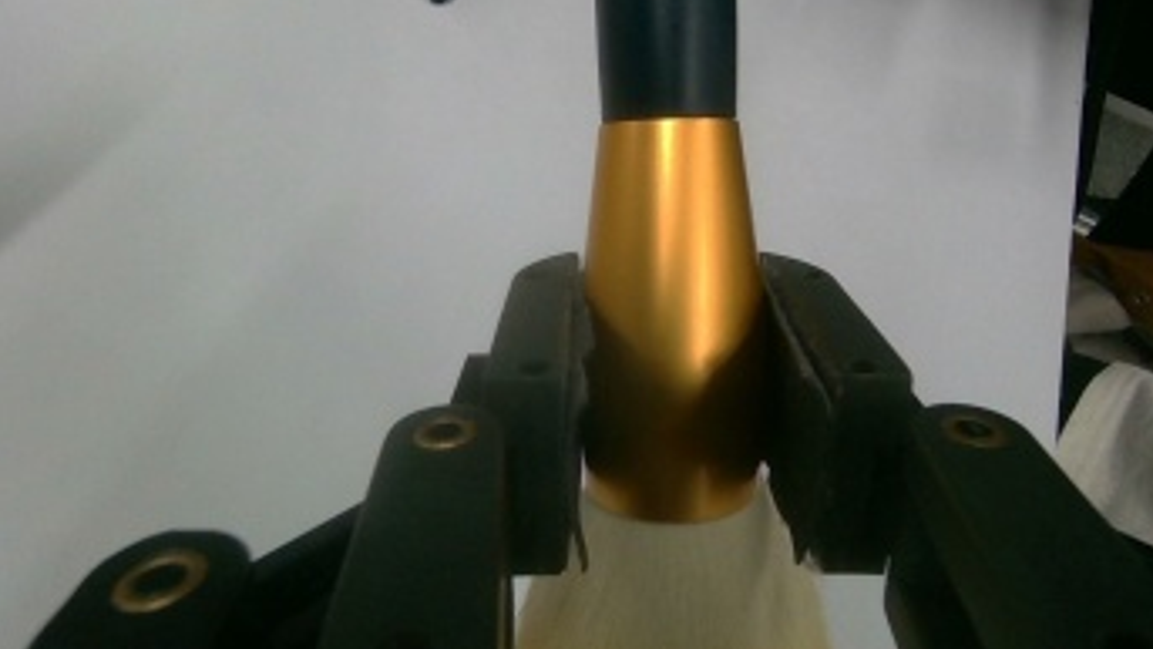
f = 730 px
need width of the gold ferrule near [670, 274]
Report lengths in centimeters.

about 1.8 cm

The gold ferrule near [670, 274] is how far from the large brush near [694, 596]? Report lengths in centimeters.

about 3.3 cm

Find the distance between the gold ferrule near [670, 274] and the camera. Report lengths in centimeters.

about 7.4 cm

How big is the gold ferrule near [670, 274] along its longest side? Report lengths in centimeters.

about 4.2 cm

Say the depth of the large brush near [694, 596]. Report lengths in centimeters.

about 7.4 cm

